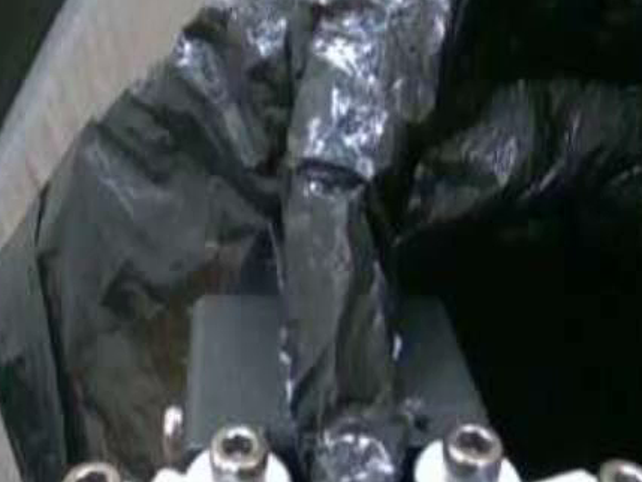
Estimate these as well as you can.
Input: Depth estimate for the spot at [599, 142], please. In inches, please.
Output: 6.7 in from the camera.
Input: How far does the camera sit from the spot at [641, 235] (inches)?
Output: I'd estimate 7.2 in.
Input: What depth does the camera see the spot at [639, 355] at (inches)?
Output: I'd say 7.8 in.
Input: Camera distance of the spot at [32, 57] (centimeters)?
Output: Its depth is about 53.1 cm.
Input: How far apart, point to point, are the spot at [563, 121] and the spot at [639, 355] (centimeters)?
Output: It comes to 6.0 cm.
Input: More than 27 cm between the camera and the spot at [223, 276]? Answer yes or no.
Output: No
